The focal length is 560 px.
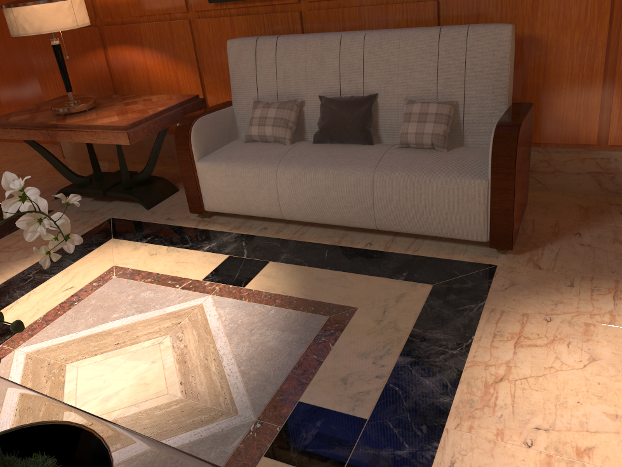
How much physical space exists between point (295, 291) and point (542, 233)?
4.00 feet

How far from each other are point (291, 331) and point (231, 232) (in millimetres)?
1004

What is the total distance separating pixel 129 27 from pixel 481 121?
247cm

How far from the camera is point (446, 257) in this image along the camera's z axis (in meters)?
2.60

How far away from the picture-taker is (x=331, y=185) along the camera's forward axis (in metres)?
2.76

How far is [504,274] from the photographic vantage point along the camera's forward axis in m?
2.42

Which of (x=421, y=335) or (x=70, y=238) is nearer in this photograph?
(x=70, y=238)

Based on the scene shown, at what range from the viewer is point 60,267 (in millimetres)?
2950

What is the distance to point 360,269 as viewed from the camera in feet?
8.49

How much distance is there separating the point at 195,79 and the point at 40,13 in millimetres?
1000

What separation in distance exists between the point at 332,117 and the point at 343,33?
445mm

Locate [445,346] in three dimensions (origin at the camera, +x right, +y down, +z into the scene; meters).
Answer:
(0.48, 0.41, 2.05)

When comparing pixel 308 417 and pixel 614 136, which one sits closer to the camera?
pixel 308 417

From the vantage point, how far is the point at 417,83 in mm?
2788

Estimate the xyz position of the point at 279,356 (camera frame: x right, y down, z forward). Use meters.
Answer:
(-0.12, 0.46, 2.10)

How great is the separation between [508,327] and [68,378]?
1650 mm

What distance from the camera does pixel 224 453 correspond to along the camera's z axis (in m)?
1.72

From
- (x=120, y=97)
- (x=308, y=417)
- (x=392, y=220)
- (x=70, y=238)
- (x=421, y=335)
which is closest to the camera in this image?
(x=70, y=238)

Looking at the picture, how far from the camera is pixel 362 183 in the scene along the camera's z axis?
2.69m

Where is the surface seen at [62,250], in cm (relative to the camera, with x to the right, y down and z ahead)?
(-138, 9, 313)

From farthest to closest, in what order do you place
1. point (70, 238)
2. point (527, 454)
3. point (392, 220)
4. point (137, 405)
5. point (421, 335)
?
point (392, 220)
point (421, 335)
point (137, 405)
point (527, 454)
point (70, 238)

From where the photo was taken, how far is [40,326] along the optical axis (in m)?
2.47
